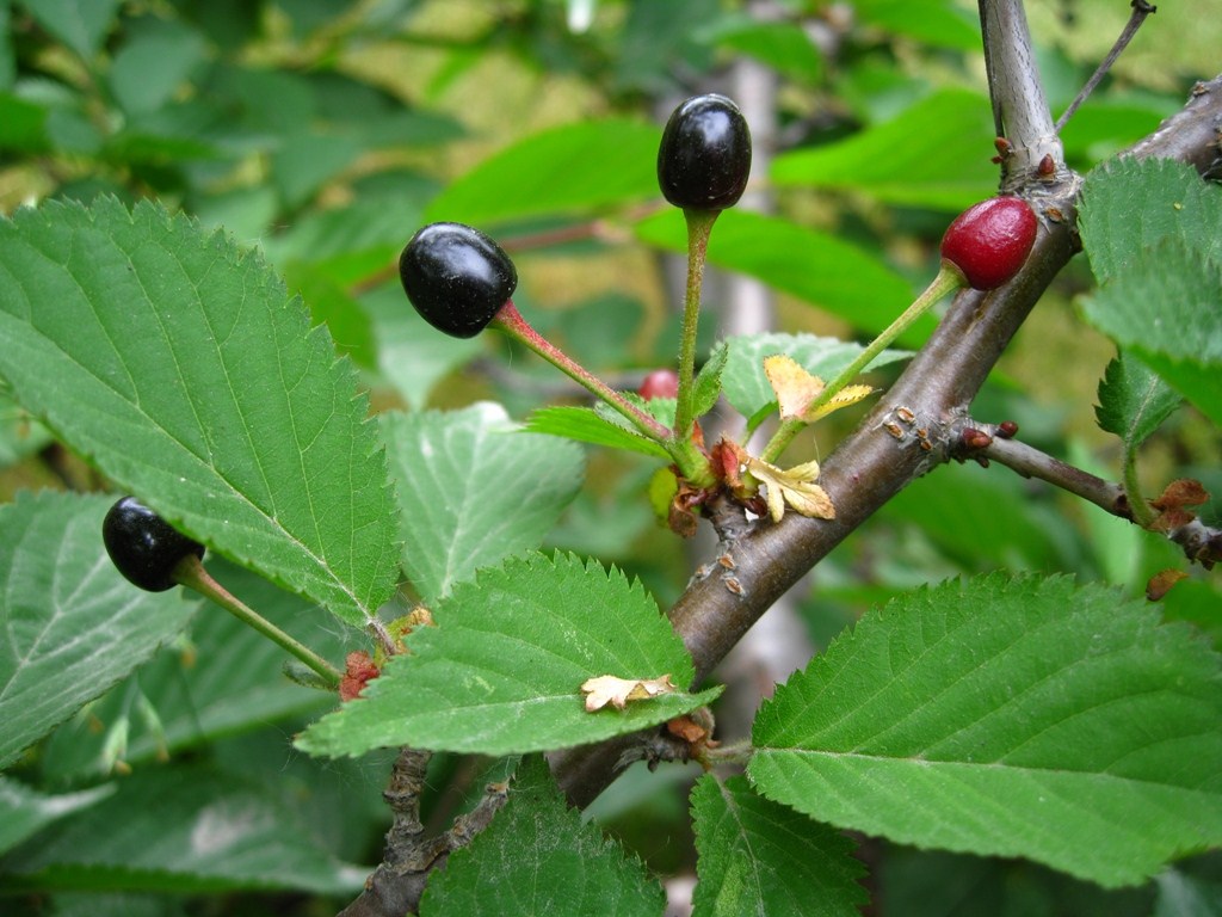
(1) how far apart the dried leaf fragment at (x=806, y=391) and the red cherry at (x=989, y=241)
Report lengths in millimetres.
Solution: 24 mm
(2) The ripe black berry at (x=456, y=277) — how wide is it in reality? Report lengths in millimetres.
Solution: 9 mm
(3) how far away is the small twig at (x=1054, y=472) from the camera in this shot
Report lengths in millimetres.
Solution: 149 mm
